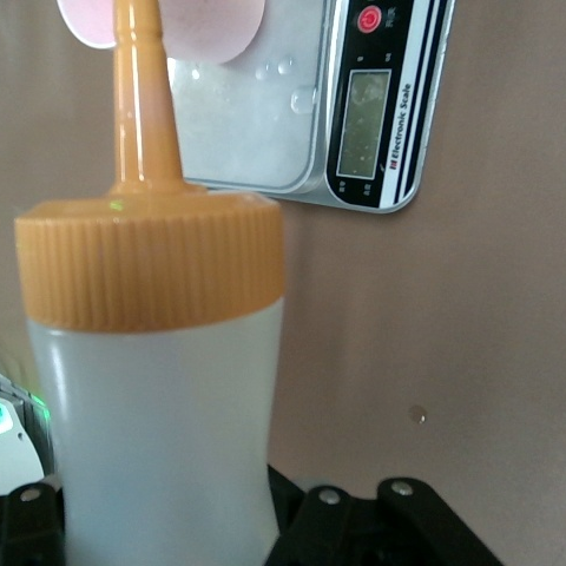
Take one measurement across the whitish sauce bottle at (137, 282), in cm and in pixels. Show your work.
Real size ~ 4.8 cm
Endpoints: (20, 282), (284, 282)
Apparent size = 284 - 20 = 264 px
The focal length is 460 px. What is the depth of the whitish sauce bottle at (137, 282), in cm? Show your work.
Distance from the camera = focal length * real size / apparent size = 460 * 4.8 / 264 = 8.4 cm
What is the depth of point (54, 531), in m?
0.096
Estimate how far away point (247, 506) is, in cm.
10.4
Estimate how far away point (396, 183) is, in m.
0.240
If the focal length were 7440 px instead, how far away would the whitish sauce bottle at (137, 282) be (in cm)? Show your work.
Distance from the camera = focal length * real size / apparent size = 7440 * 4.8 / 264 = 135.3 cm
